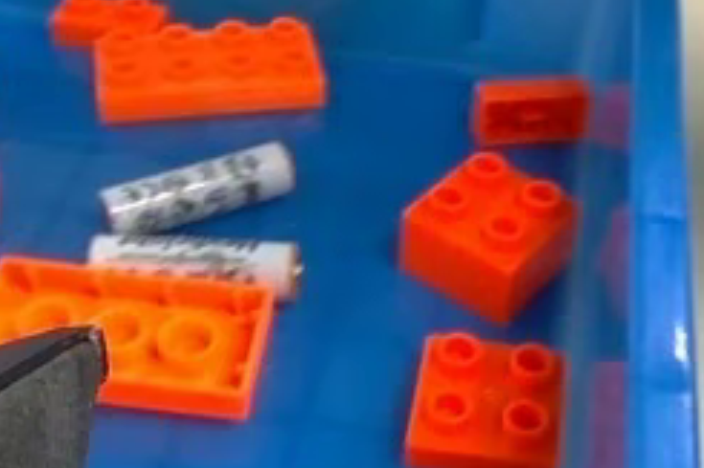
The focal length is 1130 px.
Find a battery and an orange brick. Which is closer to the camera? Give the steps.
Battery: pixel (168, 199), depth ≈ 26.1 cm
Orange brick: pixel (188, 340), depth ≈ 23.2 cm
Depths: 23.2 < 26.1
Closer to the camera: orange brick
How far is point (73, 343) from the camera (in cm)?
9.4
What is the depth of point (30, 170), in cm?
28.3
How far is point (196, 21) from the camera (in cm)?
32.7
